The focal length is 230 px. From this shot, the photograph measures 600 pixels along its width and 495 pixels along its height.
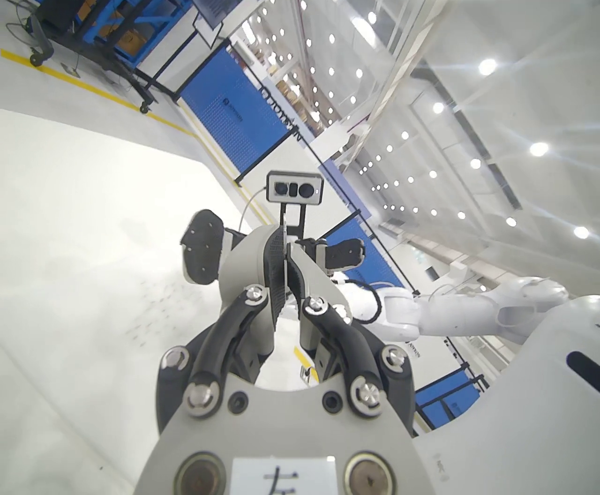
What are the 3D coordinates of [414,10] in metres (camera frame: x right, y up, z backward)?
(1.798, 3.470, -2.951)

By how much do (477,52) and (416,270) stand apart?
4.440m

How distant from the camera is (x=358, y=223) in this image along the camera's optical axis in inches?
124.35

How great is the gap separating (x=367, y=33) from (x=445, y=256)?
5.175 metres

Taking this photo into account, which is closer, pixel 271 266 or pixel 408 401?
pixel 408 401

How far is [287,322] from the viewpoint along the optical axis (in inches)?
23.06

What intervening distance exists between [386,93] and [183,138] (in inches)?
157.43

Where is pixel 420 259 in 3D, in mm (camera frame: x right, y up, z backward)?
(3371, -315, -5782)

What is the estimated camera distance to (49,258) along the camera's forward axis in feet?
0.707

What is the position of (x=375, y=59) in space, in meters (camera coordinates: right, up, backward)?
(1.566, 3.513, -3.991)

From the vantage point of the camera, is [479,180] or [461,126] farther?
[479,180]

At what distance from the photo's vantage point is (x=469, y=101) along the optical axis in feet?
11.349

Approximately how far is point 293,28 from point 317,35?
0.528 meters

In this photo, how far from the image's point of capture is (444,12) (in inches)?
112.84

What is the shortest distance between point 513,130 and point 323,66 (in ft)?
13.647

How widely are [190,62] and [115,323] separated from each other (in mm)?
3678

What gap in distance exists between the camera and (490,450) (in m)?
0.257

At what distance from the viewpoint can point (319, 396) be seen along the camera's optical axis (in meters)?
0.061

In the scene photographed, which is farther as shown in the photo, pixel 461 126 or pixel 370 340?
pixel 461 126

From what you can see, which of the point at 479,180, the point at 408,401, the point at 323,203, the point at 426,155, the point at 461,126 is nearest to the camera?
the point at 408,401

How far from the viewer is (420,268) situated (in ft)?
18.614

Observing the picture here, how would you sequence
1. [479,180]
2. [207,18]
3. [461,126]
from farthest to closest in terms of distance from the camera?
[479,180] → [461,126] → [207,18]

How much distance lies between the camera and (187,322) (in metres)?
0.319
